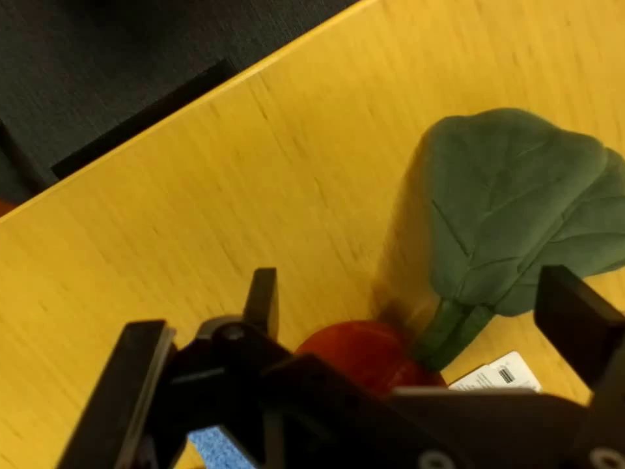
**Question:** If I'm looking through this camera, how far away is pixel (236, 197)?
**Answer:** 223 mm.

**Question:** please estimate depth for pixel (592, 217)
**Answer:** 179 mm.

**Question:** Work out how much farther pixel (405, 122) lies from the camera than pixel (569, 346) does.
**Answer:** 71 mm.

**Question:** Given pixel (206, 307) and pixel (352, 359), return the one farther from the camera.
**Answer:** Pixel (206, 307).

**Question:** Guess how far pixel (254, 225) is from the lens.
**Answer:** 228 mm.

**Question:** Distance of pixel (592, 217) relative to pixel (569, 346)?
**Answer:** 65 mm.

